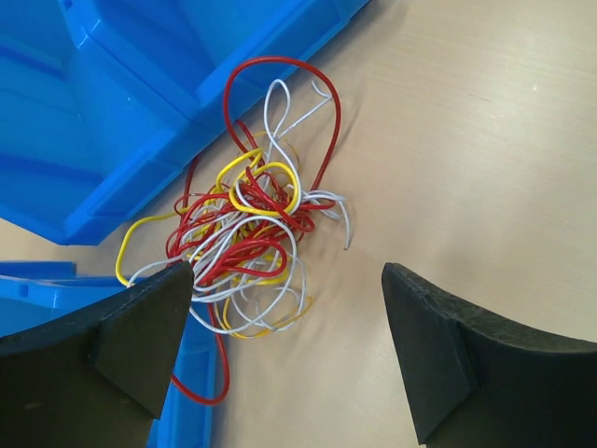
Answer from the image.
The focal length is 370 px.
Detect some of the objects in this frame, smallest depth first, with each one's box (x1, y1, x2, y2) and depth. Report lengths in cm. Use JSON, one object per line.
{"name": "blue plastic bin", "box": [0, 262, 217, 448], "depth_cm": 19.8}
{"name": "tangled colored wire", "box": [116, 57, 351, 405], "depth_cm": 22.7}
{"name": "blue plastic bin", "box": [62, 0, 368, 133], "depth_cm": 25.4}
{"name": "blue plastic bin", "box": [0, 0, 205, 245], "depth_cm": 34.0}

